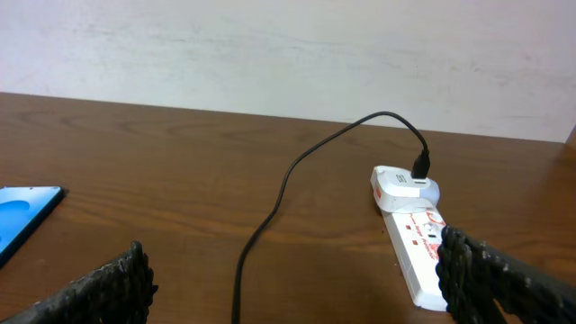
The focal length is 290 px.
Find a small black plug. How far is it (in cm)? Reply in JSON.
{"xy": [420, 166], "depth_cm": 33.6}
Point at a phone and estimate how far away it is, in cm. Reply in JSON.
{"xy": [29, 202], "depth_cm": 33.4}
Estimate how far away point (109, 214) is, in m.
0.34
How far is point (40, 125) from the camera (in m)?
0.52
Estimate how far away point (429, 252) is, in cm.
28.6
